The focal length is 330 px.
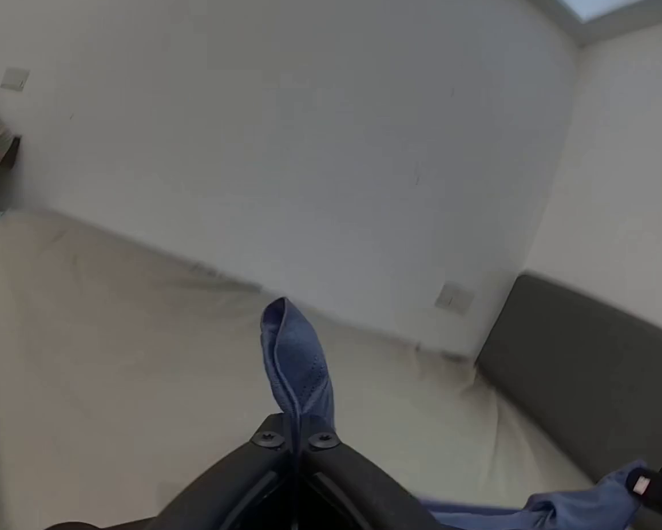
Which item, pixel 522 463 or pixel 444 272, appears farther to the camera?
pixel 444 272

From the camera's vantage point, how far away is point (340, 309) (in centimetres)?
129.5

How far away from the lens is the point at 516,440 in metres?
0.73

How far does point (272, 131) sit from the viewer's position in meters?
1.09

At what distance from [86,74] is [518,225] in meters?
1.96

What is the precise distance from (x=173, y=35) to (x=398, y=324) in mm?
1477

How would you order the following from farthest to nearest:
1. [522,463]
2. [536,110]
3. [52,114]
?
[536,110]
[52,114]
[522,463]

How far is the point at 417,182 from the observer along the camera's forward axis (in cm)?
122.2

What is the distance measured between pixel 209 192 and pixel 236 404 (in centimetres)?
83.8

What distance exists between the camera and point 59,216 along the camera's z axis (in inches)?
36.06

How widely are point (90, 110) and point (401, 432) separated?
1.47 meters

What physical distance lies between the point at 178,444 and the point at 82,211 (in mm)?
1126

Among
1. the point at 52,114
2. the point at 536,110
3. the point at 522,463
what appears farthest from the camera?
the point at 536,110

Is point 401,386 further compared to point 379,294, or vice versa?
point 379,294

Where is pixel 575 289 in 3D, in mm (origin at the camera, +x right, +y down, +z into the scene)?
(917, 85, 1007)

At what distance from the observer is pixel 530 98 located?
1216 mm

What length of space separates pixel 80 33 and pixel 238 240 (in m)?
1.15

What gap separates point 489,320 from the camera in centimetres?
143.2

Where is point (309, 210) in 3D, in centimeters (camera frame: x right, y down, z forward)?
(-7.8, -20.1, 118.2)

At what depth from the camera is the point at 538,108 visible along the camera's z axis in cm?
123.3

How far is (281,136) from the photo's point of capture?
1.10 m

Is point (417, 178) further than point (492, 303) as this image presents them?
No

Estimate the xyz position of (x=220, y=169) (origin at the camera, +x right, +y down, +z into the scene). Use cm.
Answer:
(-39.1, -34.6, 109.4)
